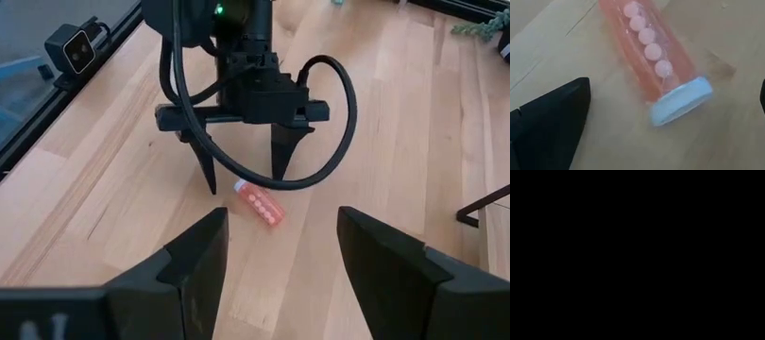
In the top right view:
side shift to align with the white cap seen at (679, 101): 0.001 m to the right
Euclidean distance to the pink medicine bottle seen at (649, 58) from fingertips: 0.020 m
